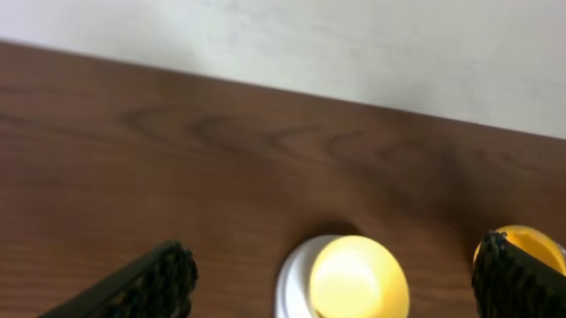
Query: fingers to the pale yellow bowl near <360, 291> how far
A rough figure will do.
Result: 15 inches.
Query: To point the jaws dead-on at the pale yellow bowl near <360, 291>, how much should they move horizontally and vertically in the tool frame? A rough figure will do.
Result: Right 1 inch and down 12 inches.
